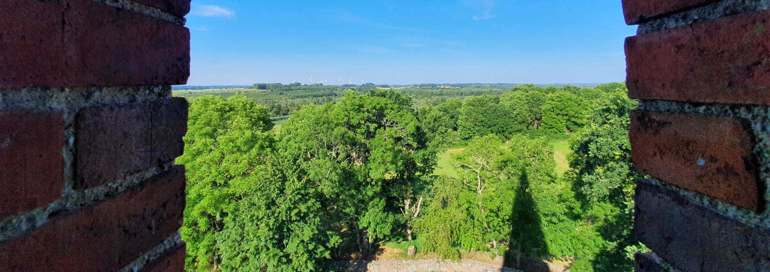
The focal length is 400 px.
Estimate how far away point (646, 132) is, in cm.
38.3
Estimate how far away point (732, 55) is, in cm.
35.9
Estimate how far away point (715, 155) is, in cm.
36.5
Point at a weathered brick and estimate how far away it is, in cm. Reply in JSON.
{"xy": [698, 155], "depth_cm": 36.8}
